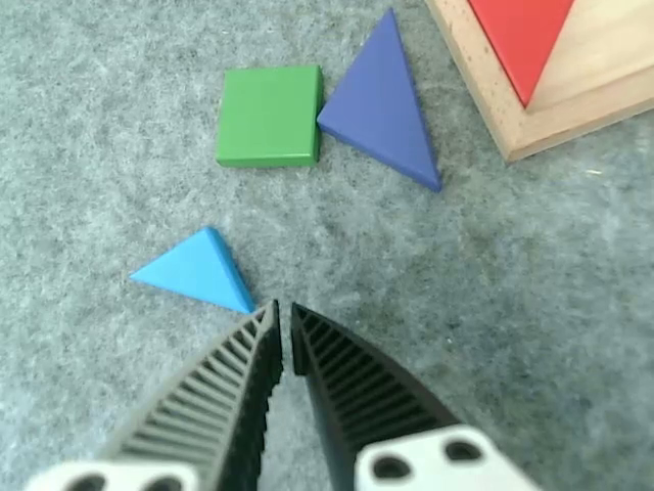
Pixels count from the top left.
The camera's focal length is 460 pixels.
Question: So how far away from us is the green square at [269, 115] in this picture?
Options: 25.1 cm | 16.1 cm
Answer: 16.1 cm

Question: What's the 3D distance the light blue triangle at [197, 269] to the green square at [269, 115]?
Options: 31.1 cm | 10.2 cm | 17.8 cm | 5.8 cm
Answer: 5.8 cm

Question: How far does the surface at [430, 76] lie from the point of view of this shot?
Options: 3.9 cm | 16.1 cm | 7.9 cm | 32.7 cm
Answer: 16.1 cm

